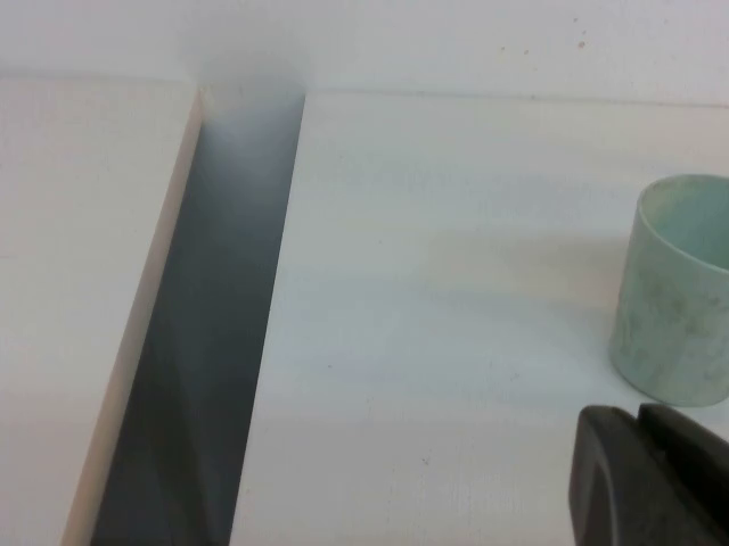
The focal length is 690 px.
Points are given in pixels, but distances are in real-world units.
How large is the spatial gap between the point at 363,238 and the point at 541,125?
0.20 meters

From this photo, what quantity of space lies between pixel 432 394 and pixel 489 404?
0.089 ft

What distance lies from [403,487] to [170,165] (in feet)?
1.02

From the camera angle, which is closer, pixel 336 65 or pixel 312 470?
pixel 312 470

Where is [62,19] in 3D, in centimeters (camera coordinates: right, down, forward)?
(-23.6, -20.8, 54.8)

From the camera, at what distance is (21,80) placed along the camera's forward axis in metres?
0.58

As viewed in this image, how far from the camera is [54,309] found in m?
0.38

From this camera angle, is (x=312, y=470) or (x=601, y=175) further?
(x=601, y=175)

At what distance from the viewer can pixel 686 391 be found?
31.4 cm

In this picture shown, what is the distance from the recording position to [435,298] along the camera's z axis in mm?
382

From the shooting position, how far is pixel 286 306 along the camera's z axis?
1.233 feet

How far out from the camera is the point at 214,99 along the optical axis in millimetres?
589

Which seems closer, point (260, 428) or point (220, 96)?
point (260, 428)

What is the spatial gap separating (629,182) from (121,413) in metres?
0.35

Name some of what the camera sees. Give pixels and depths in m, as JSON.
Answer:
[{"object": "green cup", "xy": [674, 296], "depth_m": 0.282}]

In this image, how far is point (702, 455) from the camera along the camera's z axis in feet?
0.30

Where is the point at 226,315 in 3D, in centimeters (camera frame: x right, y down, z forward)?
(-14.5, 3.6, 73.9)

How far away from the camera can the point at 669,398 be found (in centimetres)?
32.0
